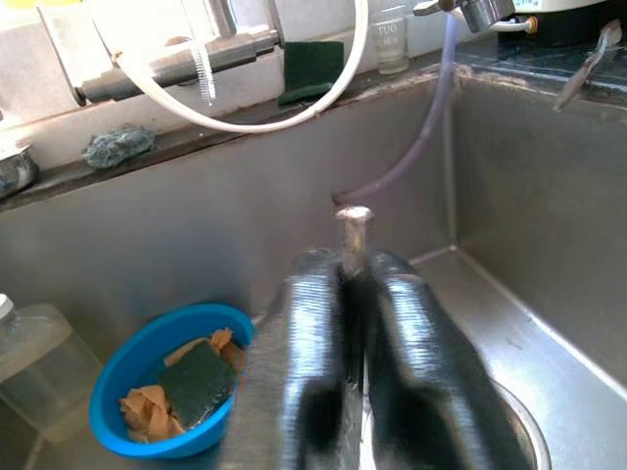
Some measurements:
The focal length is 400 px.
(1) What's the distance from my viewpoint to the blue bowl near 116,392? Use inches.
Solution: Approx. 14.8 in
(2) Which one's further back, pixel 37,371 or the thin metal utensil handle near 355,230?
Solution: Pixel 37,371
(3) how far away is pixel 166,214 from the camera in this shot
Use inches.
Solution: Approx. 15.3 in
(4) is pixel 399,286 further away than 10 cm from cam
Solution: Nope
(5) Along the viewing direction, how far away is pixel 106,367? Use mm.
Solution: Approx. 385 mm
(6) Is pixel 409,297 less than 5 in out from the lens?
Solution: Yep
